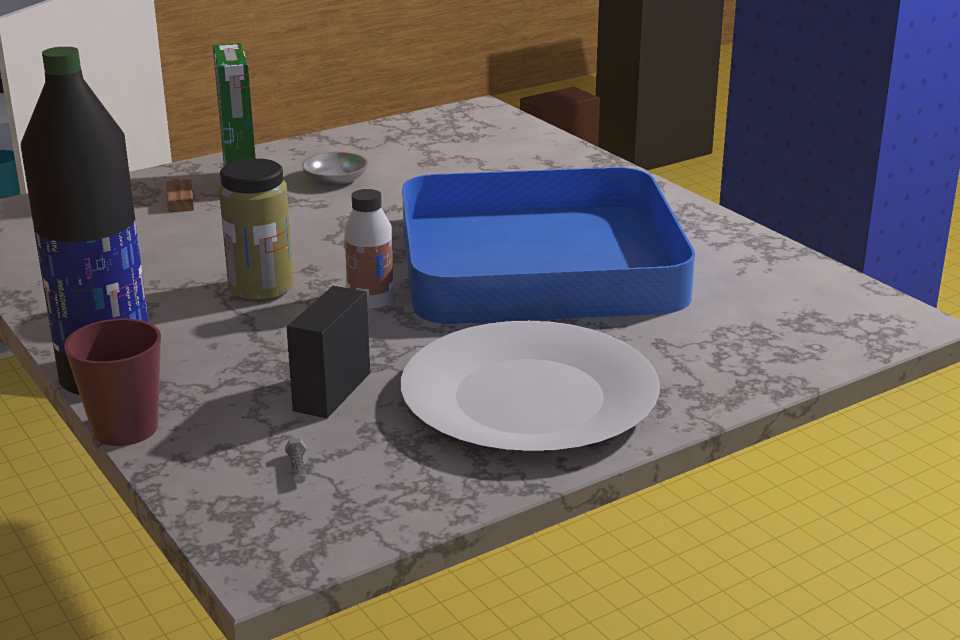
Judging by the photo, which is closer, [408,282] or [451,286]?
[451,286]

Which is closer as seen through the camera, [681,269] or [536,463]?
[536,463]

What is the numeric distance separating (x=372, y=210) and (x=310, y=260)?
0.555 feet

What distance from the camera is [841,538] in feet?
7.722

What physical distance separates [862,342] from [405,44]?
3002mm

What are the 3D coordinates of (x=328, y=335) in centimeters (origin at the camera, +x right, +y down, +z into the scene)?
(-13.2, 1.3, 121.5)

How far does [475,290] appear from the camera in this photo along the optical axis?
1.390 m

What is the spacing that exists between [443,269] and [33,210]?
0.460 metres

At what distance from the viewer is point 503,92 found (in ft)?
14.637

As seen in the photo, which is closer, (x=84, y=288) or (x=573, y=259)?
(x=84, y=288)

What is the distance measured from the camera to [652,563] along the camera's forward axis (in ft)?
7.528

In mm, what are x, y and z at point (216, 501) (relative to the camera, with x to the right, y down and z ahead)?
(-213, 147, 1131)

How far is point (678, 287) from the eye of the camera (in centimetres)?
141.5

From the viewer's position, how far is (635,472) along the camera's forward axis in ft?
3.869

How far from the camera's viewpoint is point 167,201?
1.653 meters

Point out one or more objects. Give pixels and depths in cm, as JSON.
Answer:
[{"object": "bottle", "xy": [369, 249], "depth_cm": 140.5}, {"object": "box", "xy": [234, 102], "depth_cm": 164.3}]

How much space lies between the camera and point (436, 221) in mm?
1627

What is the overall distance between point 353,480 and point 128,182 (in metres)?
0.334
